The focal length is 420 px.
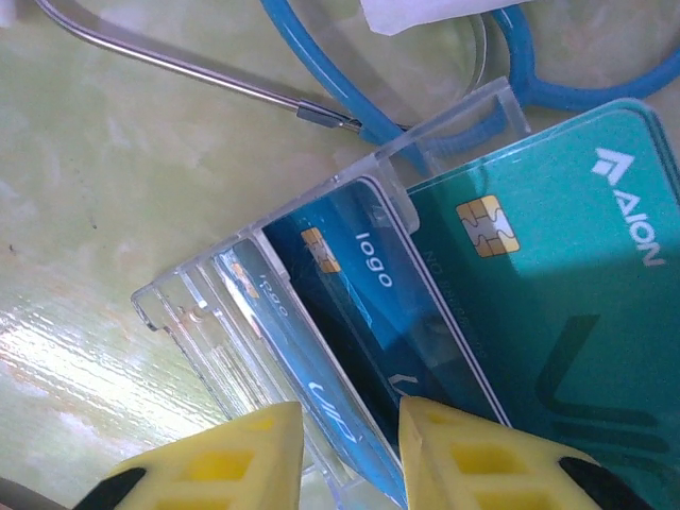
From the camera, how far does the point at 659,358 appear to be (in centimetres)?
6.4

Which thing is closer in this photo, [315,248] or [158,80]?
[315,248]

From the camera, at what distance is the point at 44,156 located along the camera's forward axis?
0.481 feet

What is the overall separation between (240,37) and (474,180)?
0.387ft

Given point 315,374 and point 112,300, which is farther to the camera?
point 112,300

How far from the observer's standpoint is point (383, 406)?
0.336 feet

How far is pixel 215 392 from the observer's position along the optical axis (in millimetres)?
166

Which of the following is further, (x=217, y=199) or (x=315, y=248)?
(x=217, y=199)

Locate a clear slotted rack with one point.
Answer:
(187, 299)

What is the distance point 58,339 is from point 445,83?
0.178 m

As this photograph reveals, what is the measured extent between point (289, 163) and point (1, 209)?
0.105 m

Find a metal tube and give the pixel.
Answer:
(181, 65)

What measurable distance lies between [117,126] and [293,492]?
135 millimetres

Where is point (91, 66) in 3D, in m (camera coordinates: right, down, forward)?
(-0.088, -0.067, 0.144)

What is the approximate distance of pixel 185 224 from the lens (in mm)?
155

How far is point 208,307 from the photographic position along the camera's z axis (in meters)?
0.160

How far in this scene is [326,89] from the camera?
141 mm

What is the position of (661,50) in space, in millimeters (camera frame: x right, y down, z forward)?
(128, -83, 165)

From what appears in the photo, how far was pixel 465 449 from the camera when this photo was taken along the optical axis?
0.232 ft
